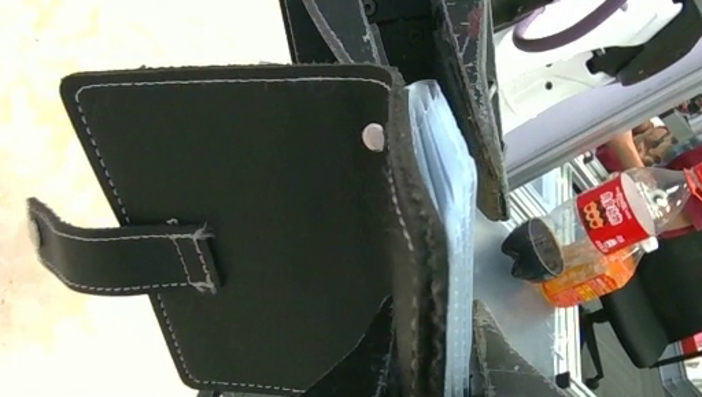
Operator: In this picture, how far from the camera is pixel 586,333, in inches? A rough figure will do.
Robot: Close to 106 inches.
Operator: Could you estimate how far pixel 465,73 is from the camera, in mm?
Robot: Approximately 165 millimetres.
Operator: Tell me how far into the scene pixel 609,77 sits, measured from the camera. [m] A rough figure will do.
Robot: Approximately 0.48 metres.
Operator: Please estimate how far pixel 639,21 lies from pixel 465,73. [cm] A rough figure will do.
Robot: Roughly 30 centimetres in a straight line.
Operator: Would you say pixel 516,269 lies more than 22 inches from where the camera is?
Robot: Yes
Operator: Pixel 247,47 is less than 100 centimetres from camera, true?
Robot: Yes
